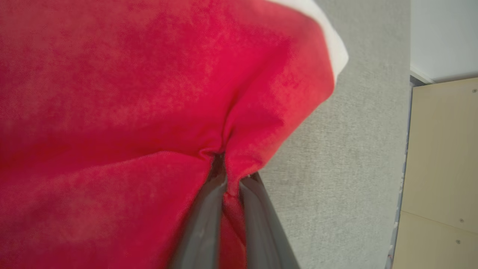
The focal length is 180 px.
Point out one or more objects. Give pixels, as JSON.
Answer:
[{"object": "red garment", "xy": [149, 94]}, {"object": "beige panel", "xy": [440, 168]}]

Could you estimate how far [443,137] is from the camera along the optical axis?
58.8cm

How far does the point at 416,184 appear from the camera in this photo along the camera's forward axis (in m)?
0.62
